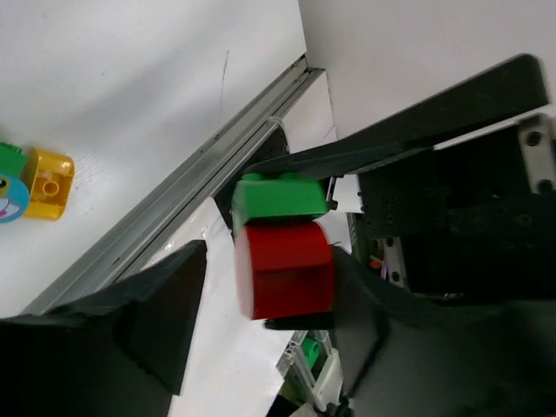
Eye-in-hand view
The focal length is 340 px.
**Please determine whether the green lego at (x=278, y=196) is closer to the camera than the yellow brick at (x=48, y=182).**
yes

**Please determine whether the red lego at (x=282, y=269) is closer to the camera than pixel (x=416, y=364).**
no

**Please determine whether pixel (x=215, y=236) is closer to the camera than pixel (x=499, y=74).**
no

**Please determine whether pixel (x=387, y=36) is closer to the camera than pixel (x=270, y=281).**
no

